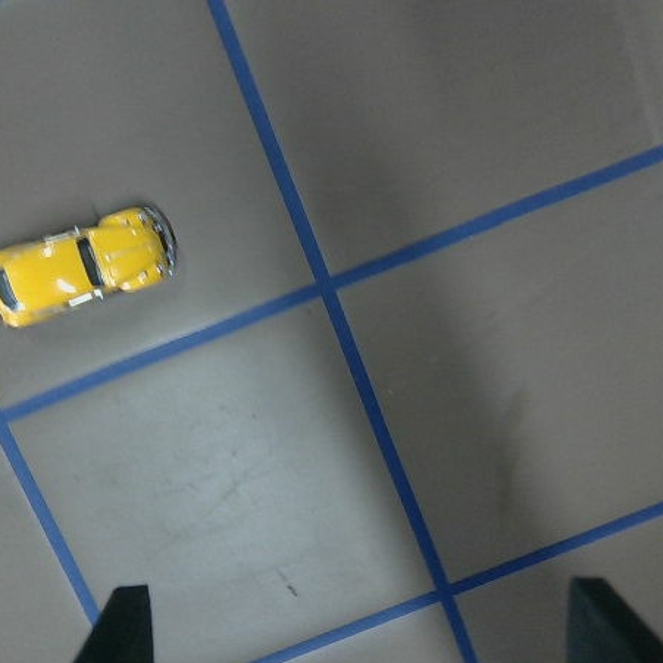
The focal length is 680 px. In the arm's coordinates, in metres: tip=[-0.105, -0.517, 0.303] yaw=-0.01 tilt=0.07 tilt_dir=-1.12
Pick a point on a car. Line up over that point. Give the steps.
Car: at (37, 280)
Where the gripper would land: (304, 362)
Error right in the picture ≈ -0.163 m
Error up in the picture ≈ 0.059 m
Picture right, in the arm's axes = (cos(yaw), sin(yaw)) = (cos(-0.01), sin(-0.01)) = (1.000, -0.010)
Picture up, in the arm's axes = (-sin(yaw), cos(yaw)) = (0.010, 1.000)
Move = error right · picture right + error up · picture up = -0.163 · (1.000, -0.010) + 0.059 · (0.010, 1.000) = (-0.162, 0.061) m
Target = tip + move = (-0.105, -0.517) + (-0.162, 0.061) = (-0.267, -0.456) m
Distance to move = √((-0.162)² + 0.061²) = 0.173 m
Already lined up (within 0.02 m)? 0.173 ≥ 0.02, so no
